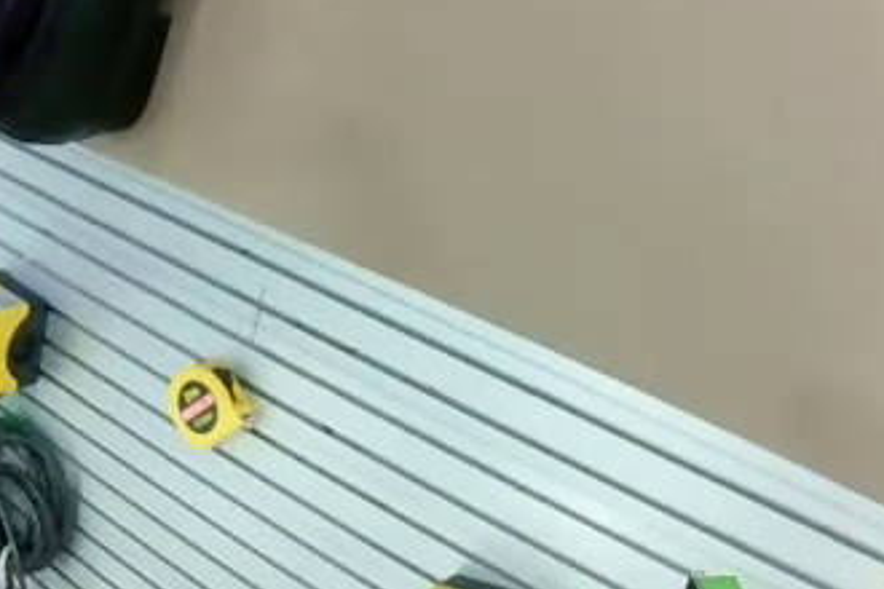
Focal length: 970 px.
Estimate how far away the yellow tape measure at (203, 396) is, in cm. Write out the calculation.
Actual size ≈ 5.8 cm
Edges: (186, 369), (229, 437)
Size in the image = sqrt((229 - 186)^2 + (437 - 369)^2) = 80 px
Depth = focal length * actual size / size in the image = 970 * 5.8 / 80 = 70.3 cm
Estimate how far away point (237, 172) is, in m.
0.476
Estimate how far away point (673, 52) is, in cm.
35.4
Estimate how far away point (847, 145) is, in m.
0.326
